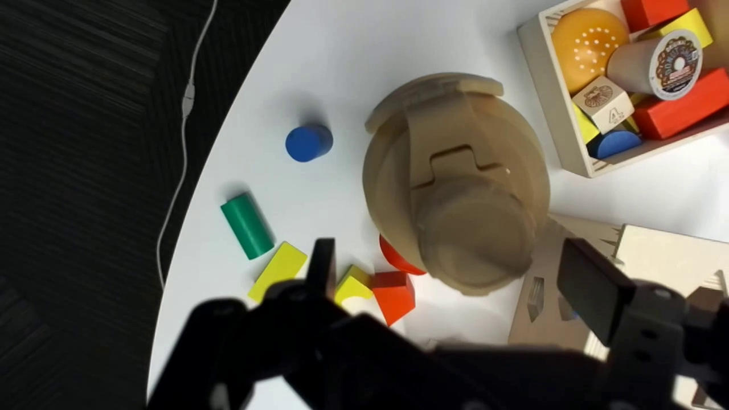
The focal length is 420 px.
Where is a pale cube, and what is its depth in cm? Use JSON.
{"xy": [605, 103], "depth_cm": 33.8}
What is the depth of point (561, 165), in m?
0.387
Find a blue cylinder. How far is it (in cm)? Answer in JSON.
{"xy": [307, 142], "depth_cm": 34.5}
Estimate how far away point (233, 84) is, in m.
1.176
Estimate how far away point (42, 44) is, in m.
1.224
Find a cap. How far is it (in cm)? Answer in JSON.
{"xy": [475, 236], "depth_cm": 14.2}
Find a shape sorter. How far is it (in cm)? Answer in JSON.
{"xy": [667, 250], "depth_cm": 26.8}
